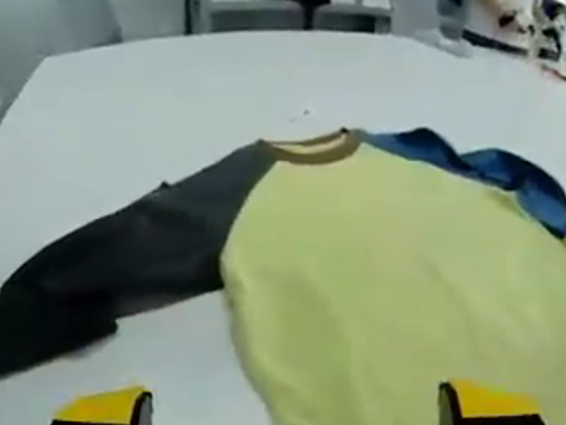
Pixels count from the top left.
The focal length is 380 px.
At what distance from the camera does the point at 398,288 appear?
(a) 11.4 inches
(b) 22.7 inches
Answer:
(a)
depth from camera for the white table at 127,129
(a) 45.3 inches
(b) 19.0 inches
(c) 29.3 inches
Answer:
(b)
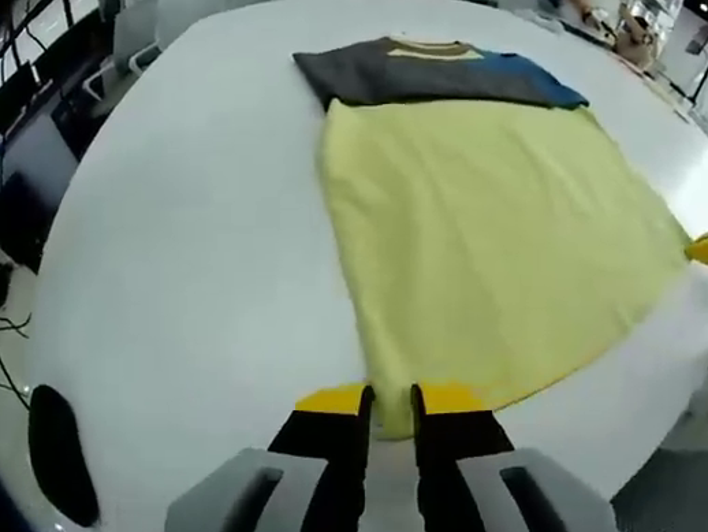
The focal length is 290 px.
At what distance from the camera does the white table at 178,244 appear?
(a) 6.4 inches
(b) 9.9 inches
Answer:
(a)
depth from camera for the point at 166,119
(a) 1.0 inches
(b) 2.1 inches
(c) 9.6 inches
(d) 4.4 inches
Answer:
(c)
